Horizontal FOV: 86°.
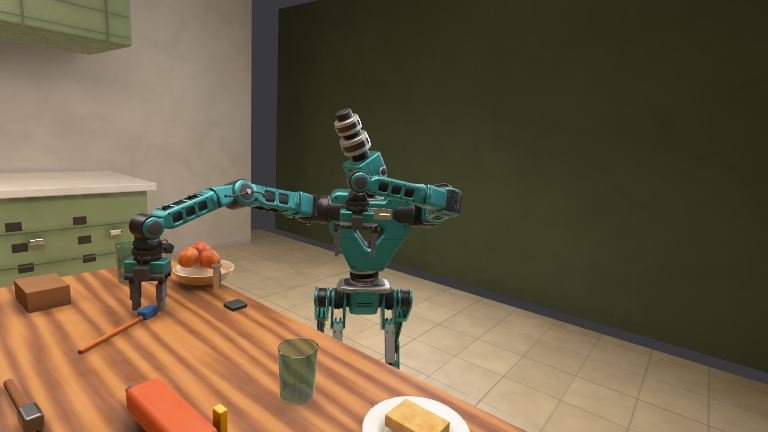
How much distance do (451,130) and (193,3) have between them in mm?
2882

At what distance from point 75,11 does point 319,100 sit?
2.698m

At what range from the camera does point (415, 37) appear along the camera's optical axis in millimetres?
4139

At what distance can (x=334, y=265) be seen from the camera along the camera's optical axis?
4.403m

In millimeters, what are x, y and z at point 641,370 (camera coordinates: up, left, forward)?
(-1003, -1672, 2661)

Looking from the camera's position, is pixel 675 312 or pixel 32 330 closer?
pixel 32 330

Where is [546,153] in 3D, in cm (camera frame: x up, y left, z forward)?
(52.9, -137.5, 346.8)

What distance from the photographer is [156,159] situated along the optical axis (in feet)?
13.389

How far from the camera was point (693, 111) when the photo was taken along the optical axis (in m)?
2.832

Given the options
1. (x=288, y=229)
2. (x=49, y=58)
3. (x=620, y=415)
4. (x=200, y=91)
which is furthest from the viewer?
(x=288, y=229)

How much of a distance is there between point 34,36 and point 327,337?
3253 millimetres

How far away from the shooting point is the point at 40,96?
3310 millimetres

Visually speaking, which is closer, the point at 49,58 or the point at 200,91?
the point at 49,58

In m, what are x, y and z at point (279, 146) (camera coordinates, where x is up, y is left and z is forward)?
(0.960, 1.443, 5.658)

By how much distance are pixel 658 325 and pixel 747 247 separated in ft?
2.614

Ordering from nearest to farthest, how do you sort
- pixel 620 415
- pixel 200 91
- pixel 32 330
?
pixel 32 330
pixel 620 415
pixel 200 91

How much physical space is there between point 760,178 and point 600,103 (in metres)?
1.117

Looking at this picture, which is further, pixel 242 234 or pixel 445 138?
pixel 242 234

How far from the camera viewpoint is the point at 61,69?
11.108 feet

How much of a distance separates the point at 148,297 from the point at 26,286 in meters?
0.278

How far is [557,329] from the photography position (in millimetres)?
3189

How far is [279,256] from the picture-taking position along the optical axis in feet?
15.074

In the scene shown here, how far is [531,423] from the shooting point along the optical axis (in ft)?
6.818
